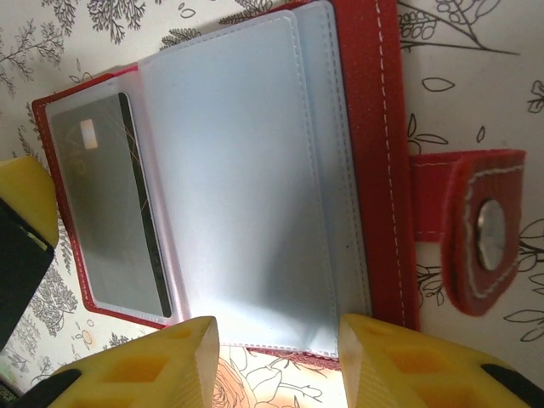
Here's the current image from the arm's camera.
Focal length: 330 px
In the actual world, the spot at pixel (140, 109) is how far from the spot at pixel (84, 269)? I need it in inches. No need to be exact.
4 inches
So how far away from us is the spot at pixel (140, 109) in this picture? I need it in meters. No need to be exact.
0.11 meters
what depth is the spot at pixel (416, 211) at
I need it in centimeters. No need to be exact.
8 centimeters
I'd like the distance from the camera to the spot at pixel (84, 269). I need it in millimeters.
161 millimeters
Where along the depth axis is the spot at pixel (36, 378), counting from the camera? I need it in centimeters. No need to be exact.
26 centimeters
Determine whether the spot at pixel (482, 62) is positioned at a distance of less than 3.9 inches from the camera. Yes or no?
yes
